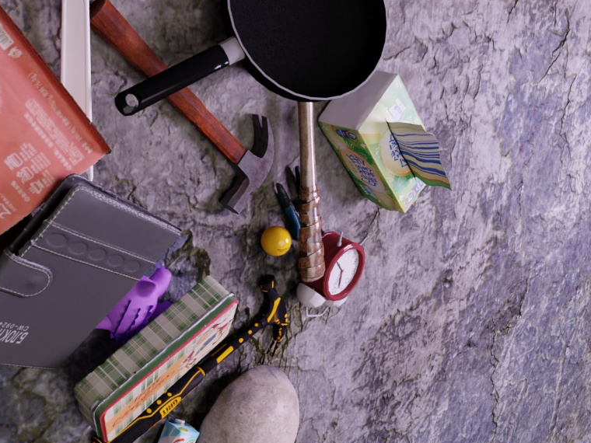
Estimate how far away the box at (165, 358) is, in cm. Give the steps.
Edges: (86, 421), (229, 291)
True size ≈ 22.3 cm
Size in the image = √((229 - 86)² + (421 - 291)²) = 193 px
Focal length ≈ 710 px
Distance = focal length · true size / size in the image = 710 · 22.3 / 193 = 82.0 cm
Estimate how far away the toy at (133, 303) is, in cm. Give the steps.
Edges: (170, 272), (110, 338)
True size ≈ 9.9 cm
Size in the image = √((170 - 110)² + (338 - 272)²) = 89 px
Distance = focal length · true size / size in the image = 710 · 9.9 / 89 = 79.0 cm
